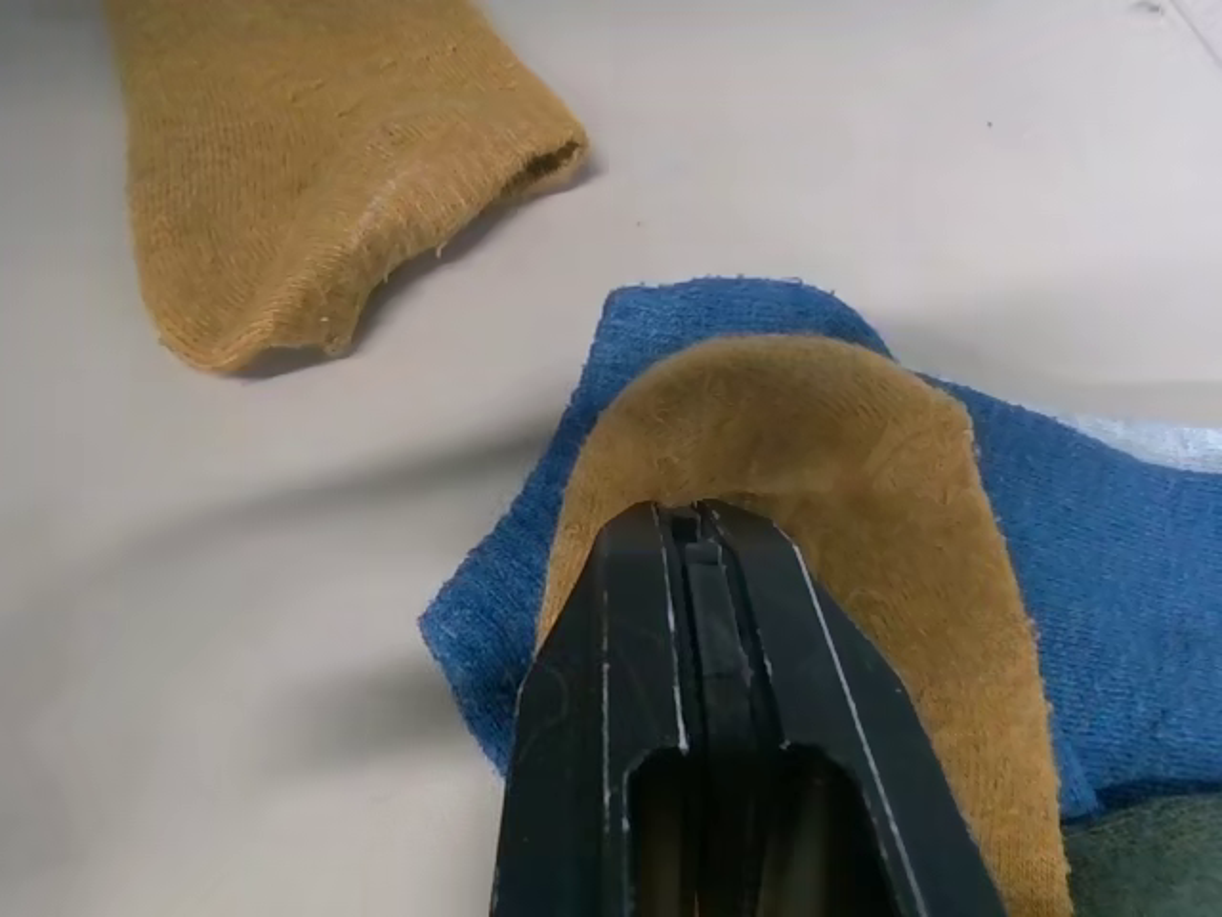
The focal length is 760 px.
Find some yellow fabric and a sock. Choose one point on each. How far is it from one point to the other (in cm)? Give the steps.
Yellow fabric: at (808, 430), depth ~ 10.1 cm
Sock: at (316, 142), depth ~ 15.2 cm
Offset across the image ~ 10.5 cm
Depth offset = 15.2 - 10.1 = 5.1 cm
Total distance = sqrt(offset across the image**2 + depth offset**2) = sqrt(10.5**2 + 5.1**2) = 11.7 cm
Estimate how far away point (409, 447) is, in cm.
13.7
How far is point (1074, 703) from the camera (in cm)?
10.3
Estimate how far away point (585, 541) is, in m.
0.10
